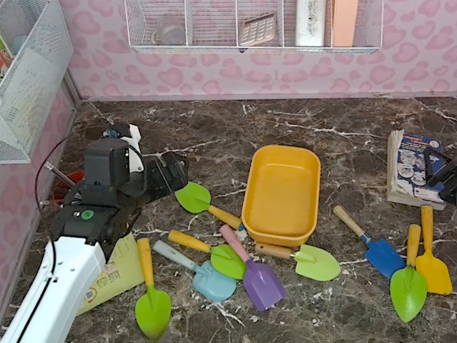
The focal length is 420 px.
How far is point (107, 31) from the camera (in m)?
1.102
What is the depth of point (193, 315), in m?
0.848
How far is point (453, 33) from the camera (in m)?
1.121
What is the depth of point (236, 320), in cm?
83.9
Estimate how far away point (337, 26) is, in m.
0.898
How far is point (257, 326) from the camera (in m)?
0.836
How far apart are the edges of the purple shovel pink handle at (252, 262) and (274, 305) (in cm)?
9.5
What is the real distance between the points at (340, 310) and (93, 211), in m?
0.547
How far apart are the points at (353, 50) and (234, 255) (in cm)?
52.7
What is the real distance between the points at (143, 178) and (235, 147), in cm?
45.0
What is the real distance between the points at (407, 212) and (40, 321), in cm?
80.5
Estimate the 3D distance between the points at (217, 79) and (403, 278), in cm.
71.9
